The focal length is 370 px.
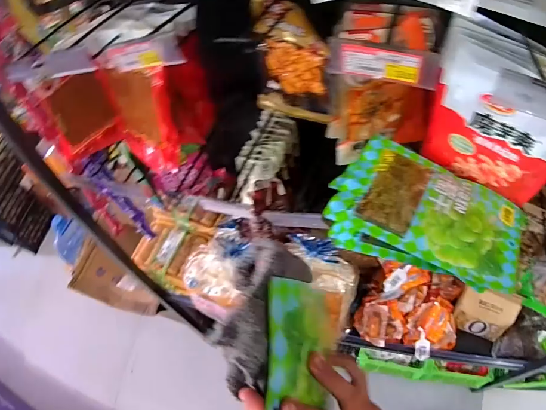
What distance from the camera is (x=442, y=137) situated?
469 millimetres

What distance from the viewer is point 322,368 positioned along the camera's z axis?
24.7 centimetres

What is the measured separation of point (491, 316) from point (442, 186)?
0.579 m

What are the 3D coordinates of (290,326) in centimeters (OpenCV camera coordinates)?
(1.1, 8.0, 23.5)

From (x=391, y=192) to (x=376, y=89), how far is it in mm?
136

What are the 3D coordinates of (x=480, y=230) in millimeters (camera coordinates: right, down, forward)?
(265, 29, 417)

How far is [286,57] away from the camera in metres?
0.531

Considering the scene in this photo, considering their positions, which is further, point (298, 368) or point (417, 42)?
point (417, 42)

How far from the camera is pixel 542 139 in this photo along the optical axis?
13.14 inches

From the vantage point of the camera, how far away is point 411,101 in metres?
0.514

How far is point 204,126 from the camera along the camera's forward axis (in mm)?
669

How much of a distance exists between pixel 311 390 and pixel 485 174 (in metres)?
0.388

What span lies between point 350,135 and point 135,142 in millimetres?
394

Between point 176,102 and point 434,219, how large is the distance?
45.0 centimetres

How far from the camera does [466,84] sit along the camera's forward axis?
0.361 metres

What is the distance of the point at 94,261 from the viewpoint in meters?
1.512

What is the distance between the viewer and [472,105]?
37.1cm

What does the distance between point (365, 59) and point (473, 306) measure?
79.3 cm

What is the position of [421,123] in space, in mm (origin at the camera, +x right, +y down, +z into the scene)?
(238, -139, 558)
